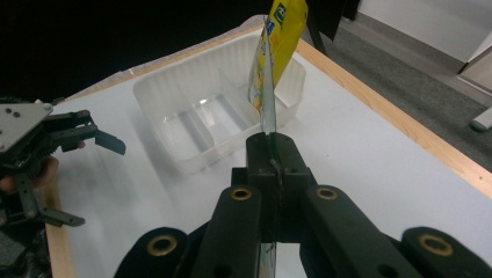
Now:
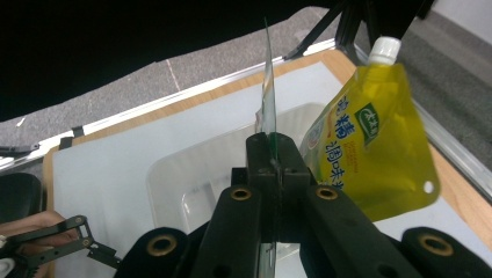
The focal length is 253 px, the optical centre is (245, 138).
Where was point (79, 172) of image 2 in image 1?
hidden
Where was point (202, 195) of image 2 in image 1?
[178, 120]
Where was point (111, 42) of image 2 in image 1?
[76, 52]
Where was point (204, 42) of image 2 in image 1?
[166, 50]
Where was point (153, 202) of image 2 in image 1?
[141, 103]
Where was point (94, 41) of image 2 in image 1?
[58, 52]
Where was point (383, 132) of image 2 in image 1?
[288, 12]
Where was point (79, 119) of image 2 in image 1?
hidden
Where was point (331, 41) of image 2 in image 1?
hidden
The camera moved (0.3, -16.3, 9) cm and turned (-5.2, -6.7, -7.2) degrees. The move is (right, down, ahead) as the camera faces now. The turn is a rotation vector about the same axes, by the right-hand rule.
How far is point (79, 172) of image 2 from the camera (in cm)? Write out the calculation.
In image 1: hidden, so can't triangulate
Depth by eye ~ 39.3 cm
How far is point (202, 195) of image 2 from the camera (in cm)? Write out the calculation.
In image 1: (178, 120)
Lens distortion: small
Corrected for the turn = (178, 120) rotated by (5.2, 6.7, 7.2) degrees = (212, 91)
Disparity in y = 91 - 195 = -104 px
Pixels from centre = 91 - 138 = -47 px
Depth = (focal length * move down - pixels from centre * move ahead) / disparity = (253 * (-16.3) - (-47) * 9) / (-104) = (-4123.9 - (-423)) / (-104) = -3700.9 / (-104) = 35.6 cm
